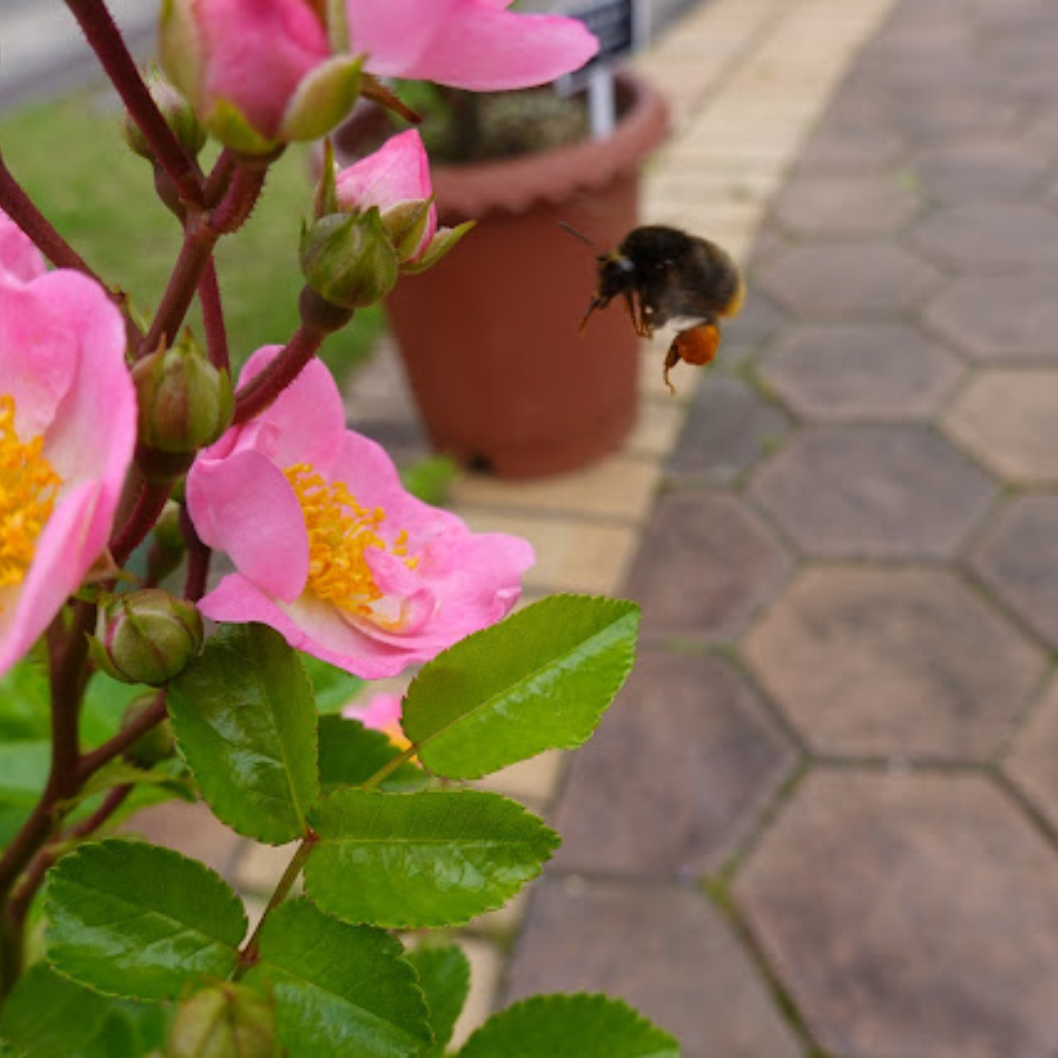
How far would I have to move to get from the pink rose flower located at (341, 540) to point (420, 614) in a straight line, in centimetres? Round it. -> 2cm
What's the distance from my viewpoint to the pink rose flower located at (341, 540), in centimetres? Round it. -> 27cm
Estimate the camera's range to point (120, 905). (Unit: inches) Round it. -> 10in
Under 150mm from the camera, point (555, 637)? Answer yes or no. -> No
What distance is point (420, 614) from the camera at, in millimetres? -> 260mm
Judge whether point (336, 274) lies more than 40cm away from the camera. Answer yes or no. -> No
